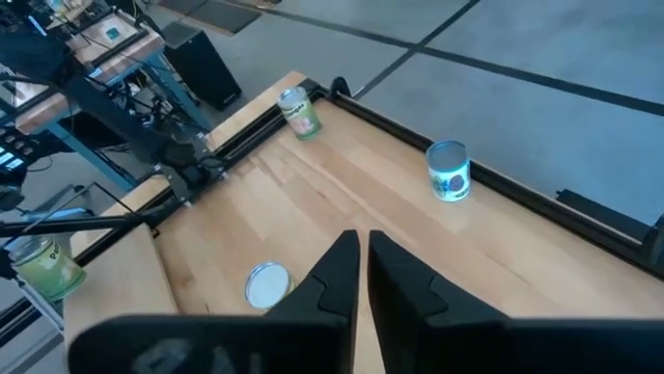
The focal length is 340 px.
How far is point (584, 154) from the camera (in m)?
1.465
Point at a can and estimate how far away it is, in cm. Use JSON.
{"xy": [294, 103], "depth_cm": 72.3}
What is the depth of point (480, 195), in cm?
54.4
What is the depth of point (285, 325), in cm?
3.4
